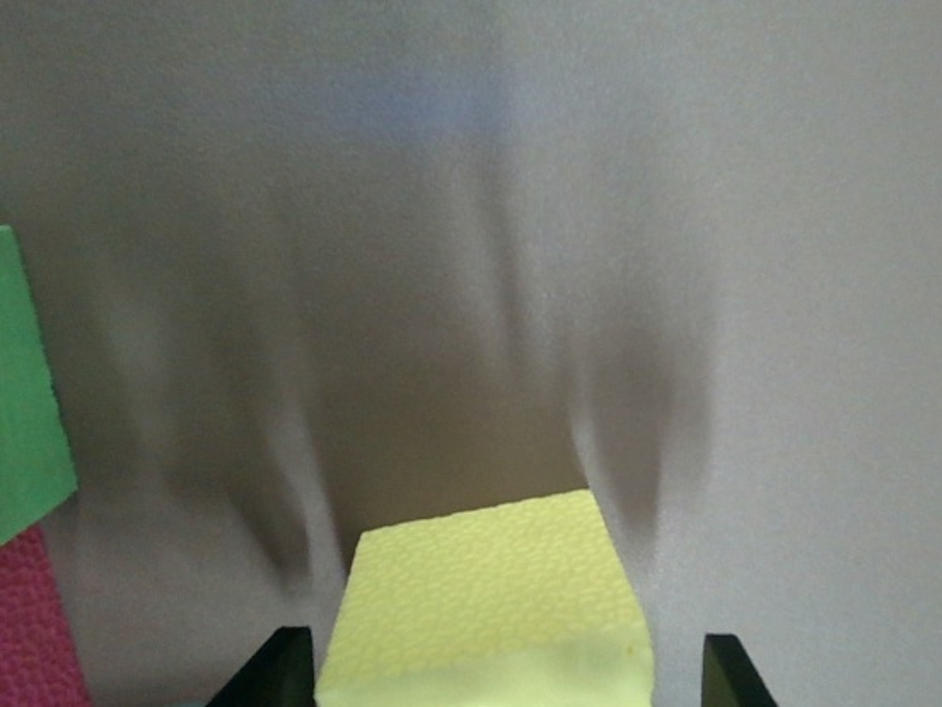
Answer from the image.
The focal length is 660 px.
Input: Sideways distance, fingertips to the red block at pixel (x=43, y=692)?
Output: left by 0.112 metres
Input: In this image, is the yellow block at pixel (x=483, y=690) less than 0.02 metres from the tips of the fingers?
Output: no
